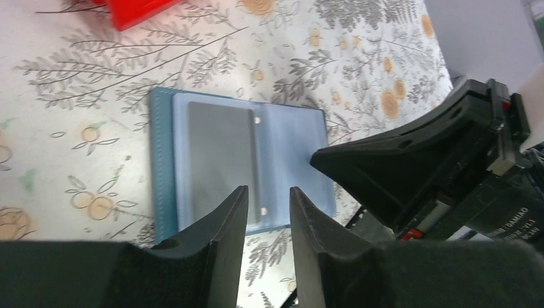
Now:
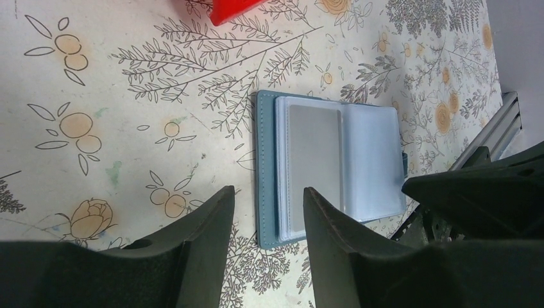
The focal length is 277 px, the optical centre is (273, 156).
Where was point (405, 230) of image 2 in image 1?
[361, 216]
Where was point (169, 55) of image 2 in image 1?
[81, 64]
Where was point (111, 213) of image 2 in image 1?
[28, 220]
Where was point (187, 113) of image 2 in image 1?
[106, 117]
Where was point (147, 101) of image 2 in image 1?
[59, 109]
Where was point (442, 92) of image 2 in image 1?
[386, 80]
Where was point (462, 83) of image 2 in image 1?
[406, 71]
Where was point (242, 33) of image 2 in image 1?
[159, 38]
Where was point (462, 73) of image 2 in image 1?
[405, 61]
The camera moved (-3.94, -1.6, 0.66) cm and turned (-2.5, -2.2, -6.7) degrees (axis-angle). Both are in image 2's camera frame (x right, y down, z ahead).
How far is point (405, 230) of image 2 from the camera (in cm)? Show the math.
Same point in image 1: (361, 216)
Lens distortion: small
Without the rotation = (361, 216) rotated by (2.5, 2.2, 6.7) degrees = (365, 215)
Disparity in x = 365 - 405 = -40 px
Pixels from centre = 365 - 273 = 92 px
Depth = (focal length · move right - pixels from centre · move ahead) / disparity = (277 · (-3.94) - 92 · 0.66) / (-40) = (-1091.38 - 60.72) / (-40) = -1152.1 / (-40) = 28.8 cm
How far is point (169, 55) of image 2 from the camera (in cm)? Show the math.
Same point in image 1: (81, 64)
Lens distortion: small
Without the rotation = (81, 64) rotated by (2.5, 2.2, 6.7) degrees = (106, 32)
Disparity in x = 106 - 169 = -63 px
Pixels from centre = 106 - 273 = -167 px
Depth = (focal length · move right - pixels from centre · move ahead) / disparity = (277 · (-3.94) - (-167) · 0.66) / (-63) = (-1091.38 - (-110.22)) / (-63) = -981.16 / (-63) = 15.6 cm
